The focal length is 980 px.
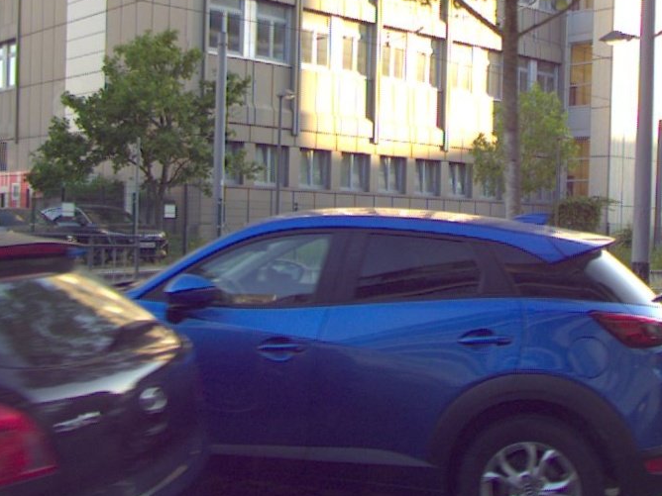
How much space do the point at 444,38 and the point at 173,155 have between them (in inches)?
654

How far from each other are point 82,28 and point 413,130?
14.6 m

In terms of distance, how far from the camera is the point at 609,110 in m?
47.8

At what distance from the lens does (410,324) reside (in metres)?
4.58

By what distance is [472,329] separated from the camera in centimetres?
450

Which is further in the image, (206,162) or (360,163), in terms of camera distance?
(360,163)

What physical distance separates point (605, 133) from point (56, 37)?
26.1m

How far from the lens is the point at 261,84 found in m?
36.9

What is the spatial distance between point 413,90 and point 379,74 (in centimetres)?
234

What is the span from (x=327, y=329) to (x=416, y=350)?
435 mm

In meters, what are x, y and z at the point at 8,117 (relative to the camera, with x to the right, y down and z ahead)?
(-15.44, -6.00, 46.48)

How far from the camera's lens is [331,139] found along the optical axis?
1544 inches

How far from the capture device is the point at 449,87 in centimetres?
4373

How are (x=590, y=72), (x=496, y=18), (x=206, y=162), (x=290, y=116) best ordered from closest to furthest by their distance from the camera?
(x=496, y=18) → (x=206, y=162) → (x=290, y=116) → (x=590, y=72)

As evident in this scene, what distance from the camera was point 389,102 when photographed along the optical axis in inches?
1637

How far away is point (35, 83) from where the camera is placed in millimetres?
44058

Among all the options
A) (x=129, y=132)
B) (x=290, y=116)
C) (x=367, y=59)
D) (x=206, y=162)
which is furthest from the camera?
(x=367, y=59)

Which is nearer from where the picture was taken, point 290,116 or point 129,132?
point 129,132

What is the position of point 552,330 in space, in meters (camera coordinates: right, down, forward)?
(1.00, 0.36, 4.49)

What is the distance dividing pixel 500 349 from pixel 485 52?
44887mm

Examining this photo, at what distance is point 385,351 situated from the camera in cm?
458

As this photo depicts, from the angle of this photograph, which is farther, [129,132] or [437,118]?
[437,118]

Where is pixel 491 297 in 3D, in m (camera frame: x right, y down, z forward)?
(0.74, 0.22, 4.59)
